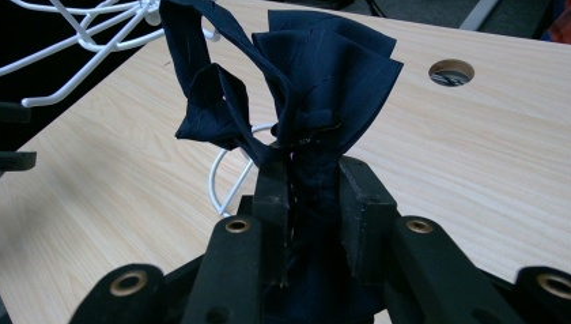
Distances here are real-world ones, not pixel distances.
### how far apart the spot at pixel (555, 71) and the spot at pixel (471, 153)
I'd say 5.7 inches.

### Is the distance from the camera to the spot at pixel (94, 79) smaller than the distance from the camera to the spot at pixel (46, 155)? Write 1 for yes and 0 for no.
0

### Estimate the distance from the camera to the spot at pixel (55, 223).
Maybe 15.4 inches.

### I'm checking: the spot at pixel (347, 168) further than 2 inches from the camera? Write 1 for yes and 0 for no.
1

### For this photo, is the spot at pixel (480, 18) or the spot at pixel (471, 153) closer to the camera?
The spot at pixel (471, 153) is in front.

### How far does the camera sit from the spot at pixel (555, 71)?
Roughly 12.6 inches.

